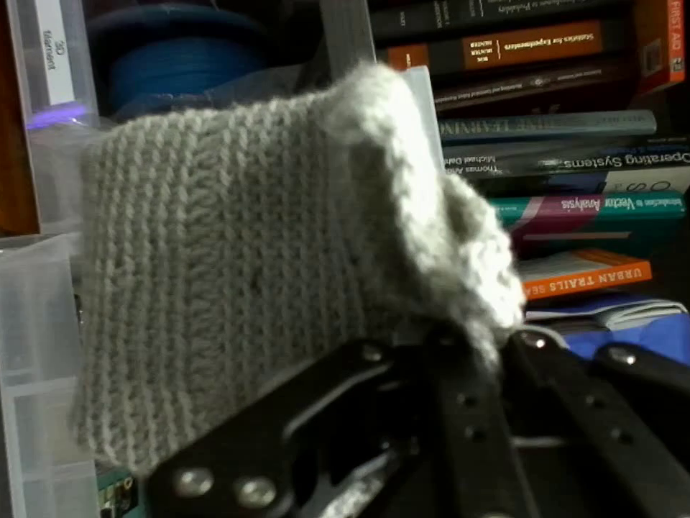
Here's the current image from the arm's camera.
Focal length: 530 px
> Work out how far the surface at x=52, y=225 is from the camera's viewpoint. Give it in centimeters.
Depth: 37.5 cm.
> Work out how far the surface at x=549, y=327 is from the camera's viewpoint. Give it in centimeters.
Depth: 34.8 cm.
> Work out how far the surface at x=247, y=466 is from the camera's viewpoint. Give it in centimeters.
Depth: 8.7 cm.
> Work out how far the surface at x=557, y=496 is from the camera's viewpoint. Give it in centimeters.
Depth: 8.2 cm.
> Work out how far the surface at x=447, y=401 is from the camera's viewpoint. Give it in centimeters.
Depth: 9.5 cm.
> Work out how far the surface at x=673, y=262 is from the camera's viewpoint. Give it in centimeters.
Depth: 54.0 cm.
